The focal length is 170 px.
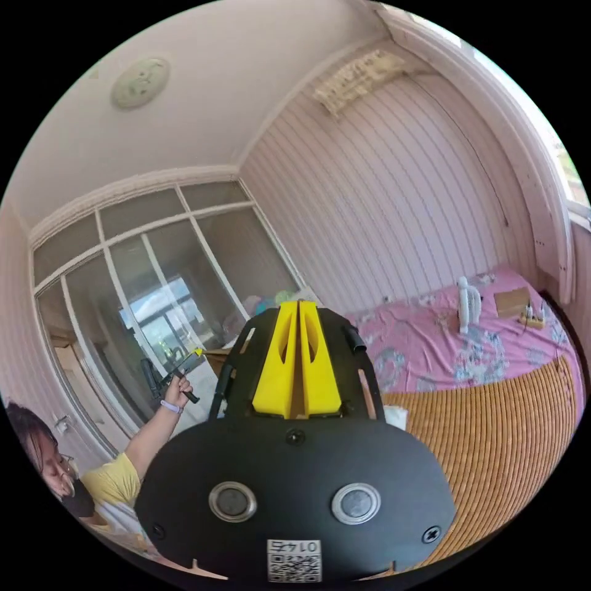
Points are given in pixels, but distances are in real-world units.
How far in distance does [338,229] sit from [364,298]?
78.4 centimetres

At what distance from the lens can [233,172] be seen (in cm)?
193.9

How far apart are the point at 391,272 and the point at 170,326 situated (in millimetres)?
2124

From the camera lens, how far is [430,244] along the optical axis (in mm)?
1196

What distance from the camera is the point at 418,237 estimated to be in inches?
48.52

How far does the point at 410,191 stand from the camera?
1.09 metres

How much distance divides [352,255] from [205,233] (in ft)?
5.24

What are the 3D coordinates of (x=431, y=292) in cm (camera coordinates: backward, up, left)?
(-131.5, 9.0, -125.4)

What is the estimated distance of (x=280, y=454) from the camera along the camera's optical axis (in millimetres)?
39

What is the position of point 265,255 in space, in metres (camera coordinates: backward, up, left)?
(-2.078, 0.577, 0.384)

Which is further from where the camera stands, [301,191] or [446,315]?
[301,191]

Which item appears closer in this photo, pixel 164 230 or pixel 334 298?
pixel 164 230

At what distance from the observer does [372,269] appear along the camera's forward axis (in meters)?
1.63

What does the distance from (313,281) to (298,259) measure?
0.33 metres

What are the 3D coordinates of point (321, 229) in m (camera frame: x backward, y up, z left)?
(-1.745, 0.773, -0.261)

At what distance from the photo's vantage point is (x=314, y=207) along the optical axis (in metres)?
1.67

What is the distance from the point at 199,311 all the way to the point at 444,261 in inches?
90.40

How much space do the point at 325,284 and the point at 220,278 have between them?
1183mm

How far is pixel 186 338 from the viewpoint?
53.95 inches

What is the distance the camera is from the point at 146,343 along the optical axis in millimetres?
1123

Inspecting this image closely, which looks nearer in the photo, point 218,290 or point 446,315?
point 446,315
